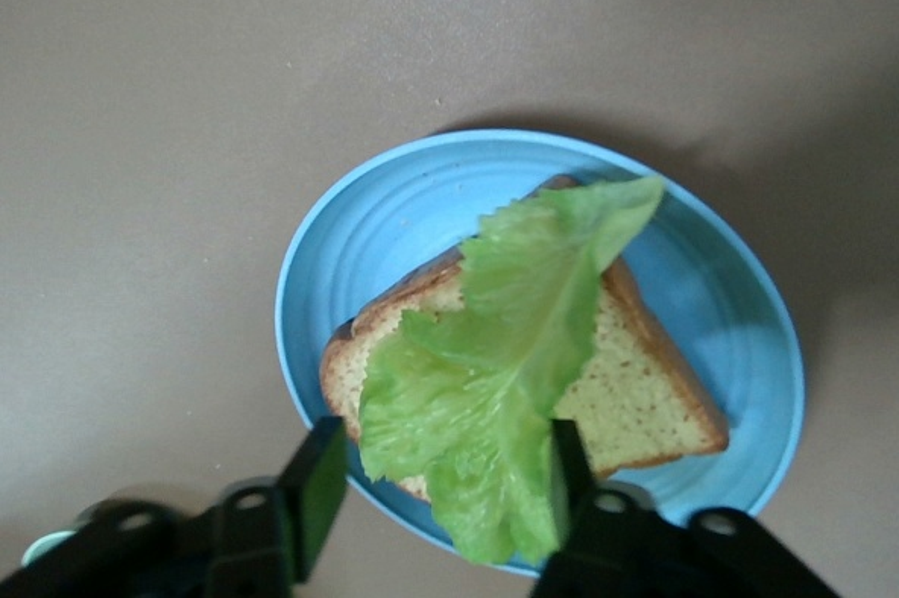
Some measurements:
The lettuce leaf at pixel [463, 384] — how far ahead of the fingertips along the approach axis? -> ~2.0 cm
